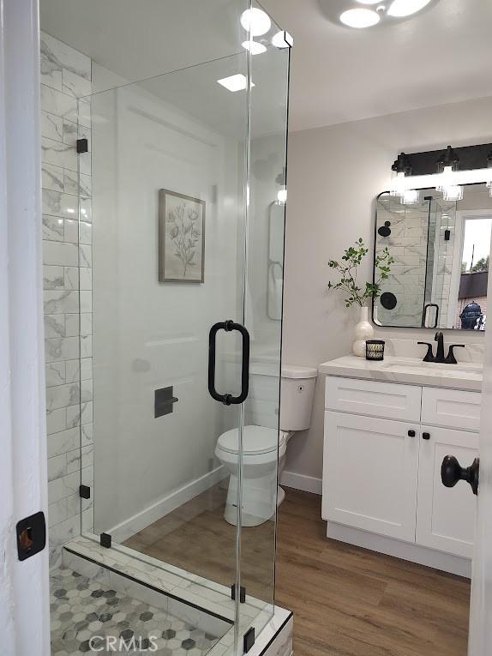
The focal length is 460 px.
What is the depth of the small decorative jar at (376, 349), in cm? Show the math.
Edge pixels: (375, 339), (375, 361)
Actual span ≈ 12.5 cm
Span in pixels = 361 - 339 = 22 px
Distance = focal length * actual span / span in pixels = 460 * 12.5 / 22 = 261.4 cm
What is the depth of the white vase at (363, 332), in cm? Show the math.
Edge pixels: (366, 306), (360, 357)
Actual span ≈ 31.1 cm
Span in pixels = sqrt((366 - 360)^2 + (357 - 306)^2) = 51 px
Distance = focal length * actual span / span in pixels = 460 * 31.1 / 51 = 280.5 cm
